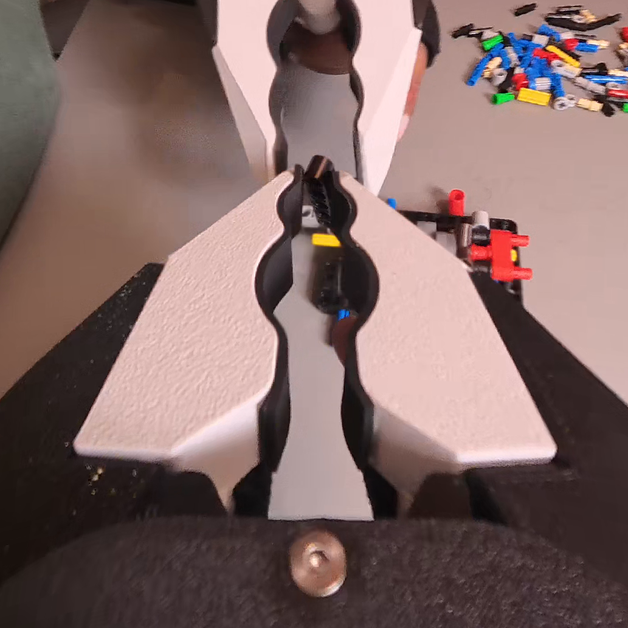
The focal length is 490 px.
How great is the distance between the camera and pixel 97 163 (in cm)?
26.7

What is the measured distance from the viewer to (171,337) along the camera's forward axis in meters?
0.082

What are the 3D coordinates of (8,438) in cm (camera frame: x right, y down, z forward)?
(-4.0, 1.5, 7.0)

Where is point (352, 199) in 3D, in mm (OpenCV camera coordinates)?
(9, -29, 113)

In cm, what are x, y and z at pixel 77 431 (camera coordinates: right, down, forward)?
(-3.2, 1.4, 7.1)

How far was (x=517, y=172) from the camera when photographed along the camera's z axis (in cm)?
25.2

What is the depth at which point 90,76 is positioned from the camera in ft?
0.973

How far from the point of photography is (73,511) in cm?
6.3

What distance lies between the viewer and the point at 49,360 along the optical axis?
7.9 centimetres

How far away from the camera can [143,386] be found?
0.248ft

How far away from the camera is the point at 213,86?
28.8cm

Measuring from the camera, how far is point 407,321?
8.5cm
